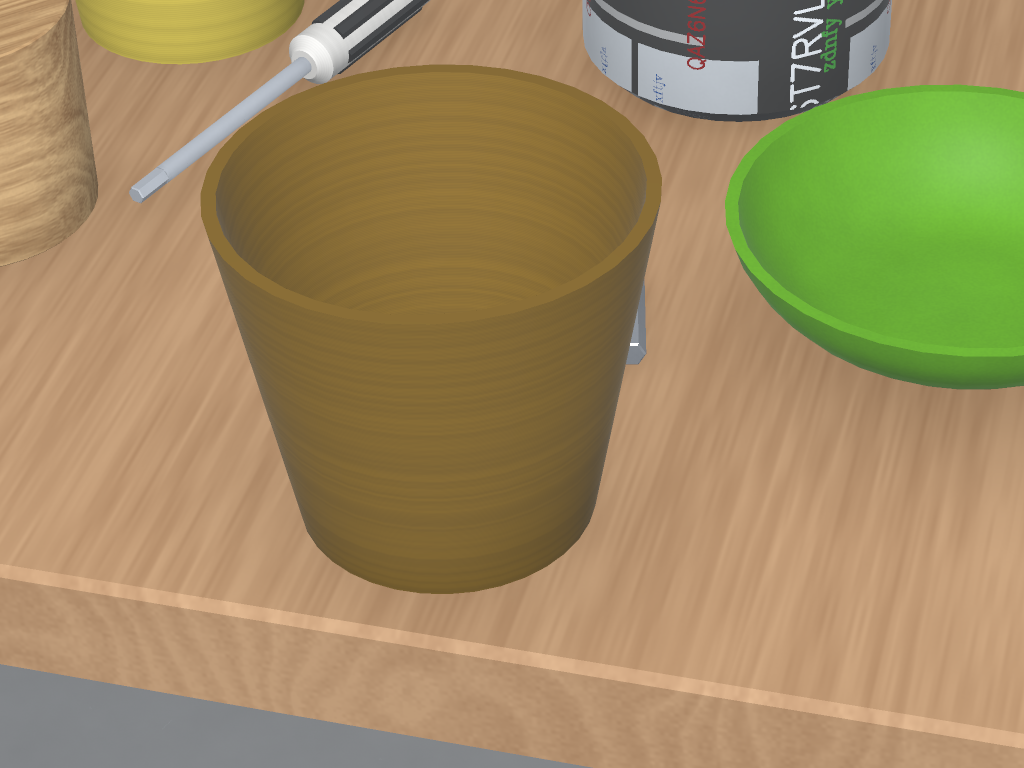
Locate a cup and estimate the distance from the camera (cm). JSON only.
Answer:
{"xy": [434, 229], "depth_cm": 58.8}

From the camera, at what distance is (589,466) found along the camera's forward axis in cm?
55.8

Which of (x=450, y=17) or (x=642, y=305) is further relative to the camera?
(x=450, y=17)

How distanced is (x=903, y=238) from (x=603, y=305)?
151 millimetres

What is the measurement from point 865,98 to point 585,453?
148mm

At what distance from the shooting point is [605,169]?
22.07 inches

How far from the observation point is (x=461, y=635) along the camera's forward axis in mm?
553

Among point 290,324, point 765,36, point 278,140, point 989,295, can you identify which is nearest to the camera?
point 290,324

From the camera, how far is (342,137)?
1.879ft

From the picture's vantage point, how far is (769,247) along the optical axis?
630 millimetres

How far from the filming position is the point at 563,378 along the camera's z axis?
526mm

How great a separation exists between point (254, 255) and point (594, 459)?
3.19 inches

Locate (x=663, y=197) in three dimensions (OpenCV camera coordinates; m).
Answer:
(0.037, -0.046, 0.673)

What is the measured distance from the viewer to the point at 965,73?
2.343 feet

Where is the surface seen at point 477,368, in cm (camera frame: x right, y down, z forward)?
(-0.6, -0.3, 51.3)

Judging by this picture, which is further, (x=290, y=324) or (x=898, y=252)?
(x=898, y=252)

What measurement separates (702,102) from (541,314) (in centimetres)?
19.5

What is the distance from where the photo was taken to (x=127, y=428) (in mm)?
608
